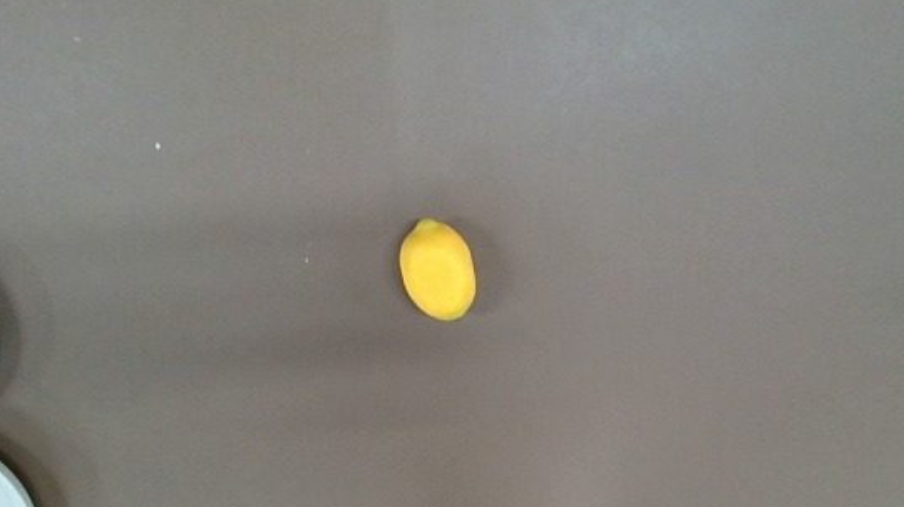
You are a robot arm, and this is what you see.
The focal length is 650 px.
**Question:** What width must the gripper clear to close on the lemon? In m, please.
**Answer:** 0.061 m

